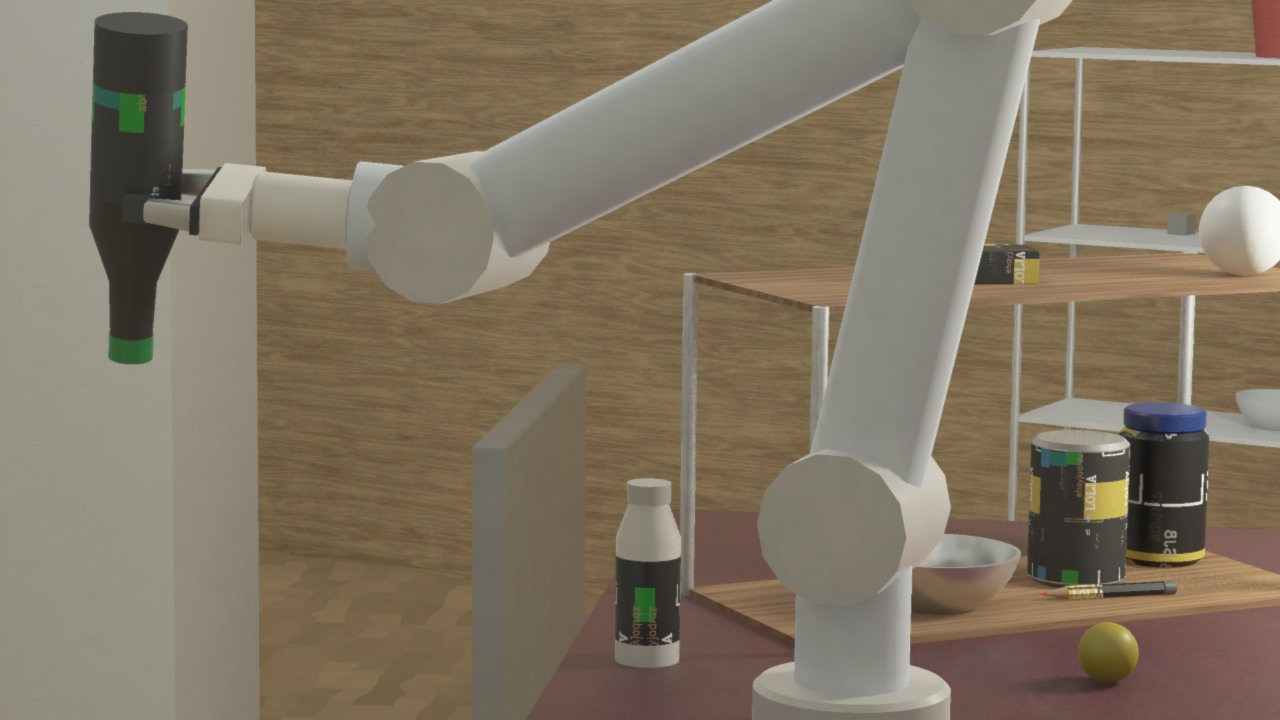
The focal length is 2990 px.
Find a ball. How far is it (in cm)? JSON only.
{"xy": [1108, 652], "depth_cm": 196.6}
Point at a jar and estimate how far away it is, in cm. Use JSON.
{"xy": [1166, 483], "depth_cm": 230.6}
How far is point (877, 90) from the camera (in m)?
4.78
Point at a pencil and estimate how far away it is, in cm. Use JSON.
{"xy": [1114, 590], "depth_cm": 221.1}
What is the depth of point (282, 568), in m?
5.37
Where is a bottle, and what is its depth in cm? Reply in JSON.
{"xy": [135, 163], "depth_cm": 194.1}
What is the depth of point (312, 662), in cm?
469.2
